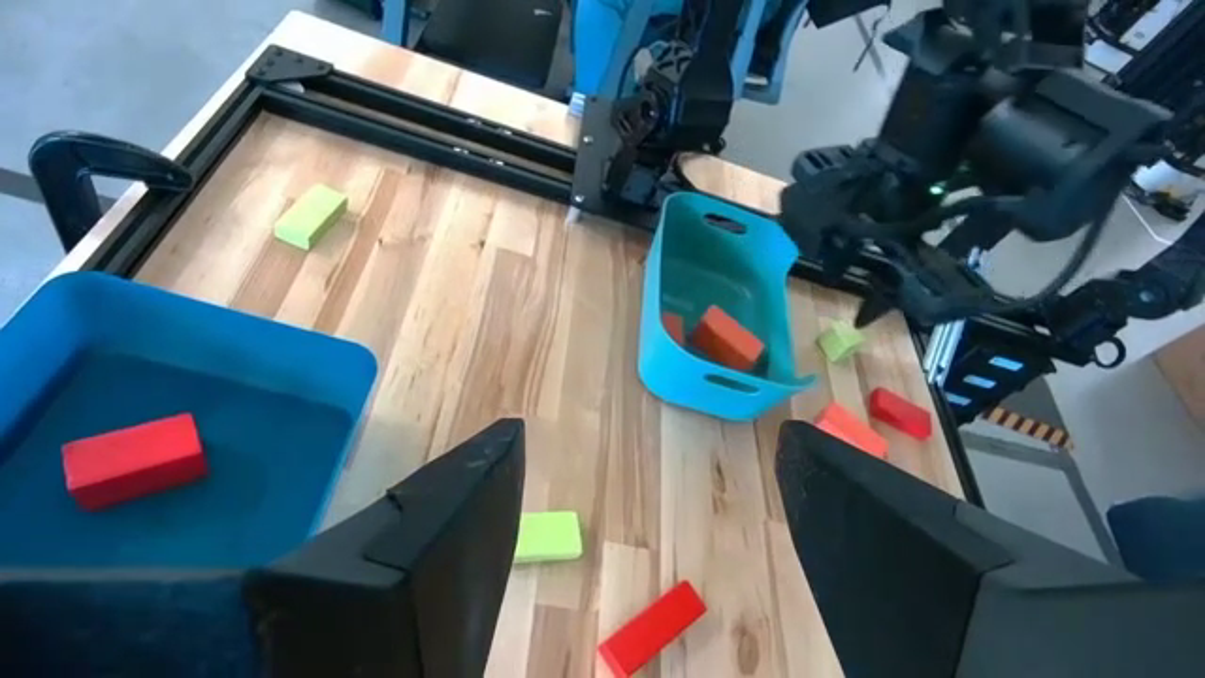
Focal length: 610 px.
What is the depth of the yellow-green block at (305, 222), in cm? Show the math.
Real size ≈ 6.1 cm
Opposite edges: (286, 242), (336, 192)
Size in pixels = √((336 − 286)² + (242 − 192)²) = 71 px
Distance from the camera = focal length × real size ÷ size in pixels = 610 × 6.1 ÷ 71 = 52.4 cm
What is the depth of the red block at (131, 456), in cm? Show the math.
Real size ≈ 3.7 cm
Opposite edges: (124, 430), (141, 494)
Size in pixels = √((141 − 124)² + (494 − 430)²) = 66 px
Distance from the camera = focal length × real size ÷ size in pixels = 610 × 3.7 ÷ 66 = 34.2 cm
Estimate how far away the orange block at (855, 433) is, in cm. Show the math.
Real size ≈ 6.9 cm
Opposite edges: (821, 411), (886, 454)
Size in pixels = √((886 − 821)² + (454 − 411)²) = 78 px
Distance from the camera = focal length × real size ÷ size in pixels = 610 × 6.9 ÷ 78 = 54.0 cm
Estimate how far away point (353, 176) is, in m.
0.559
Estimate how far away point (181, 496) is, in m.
0.356
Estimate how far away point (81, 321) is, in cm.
36.8
